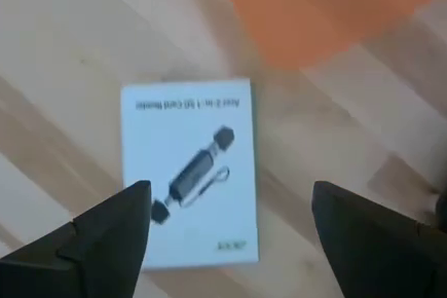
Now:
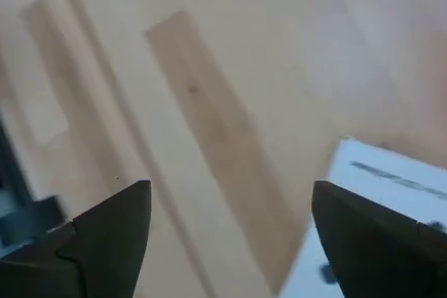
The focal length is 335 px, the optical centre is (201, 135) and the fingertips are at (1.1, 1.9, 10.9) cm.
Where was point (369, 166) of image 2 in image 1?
[152, 102]
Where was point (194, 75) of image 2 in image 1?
out of view
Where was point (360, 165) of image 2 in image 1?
[145, 106]
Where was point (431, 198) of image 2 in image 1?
[211, 110]
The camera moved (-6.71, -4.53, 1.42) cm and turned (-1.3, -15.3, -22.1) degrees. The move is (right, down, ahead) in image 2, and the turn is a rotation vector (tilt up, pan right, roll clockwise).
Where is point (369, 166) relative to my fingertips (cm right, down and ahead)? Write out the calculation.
Same point in image 1: (152, 102)
Lens distortion: small
Without the rotation = (152, 102) rotated by (1.3, 15.3, 22.1) degrees = (257, 95)
Shift in x = 257 - 369 = -112 px
Pixels from centre = 257 - 201 = 56 px
Depth = (focal length * move right - pixels from centre * move ahead) / shift = (335 * (-6.71) - 56 * 1.42) / (-112) = (-2247.85 - 79.52) / (-112) = -2327.37 / (-112) = 20.8 cm
Right of the camera = (x - centre x) * depth / focal length = (369 - 201) * 20.8 / 335 = 10.4 cm
Down from the camera = (y - centre y) * depth / focal length = (166 - 135) * 20.8 / 335 = 1.9 cm
Offset = (right, down, depth) - fingertips = (10.4, 1.9, 20.8) - (1.1, 1.9, 10.9) = (9.3, 0.0, 9.9) cm
Between the fingers? no
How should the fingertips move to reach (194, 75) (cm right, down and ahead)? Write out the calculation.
Same point in image 1: out of view, so can't triangulate
Estimated depth ~ 24.2 cm
Right of the camera = (x - centre x) * depth / focal length = (194 - 201) * 24.2 / 335 = -0.5 cm
Down from the camera = (y - centre y) * depth / focal length = (75 - 135) * 24.2 / 335 = -4.3 cm
Offset = (right, down, depth) - fingertips = (-0.5, -4.3, 24.2) - (1.1, 1.9, 10.9) = (-1.6, -6.2, 13.3) cm
Between the fingers? no
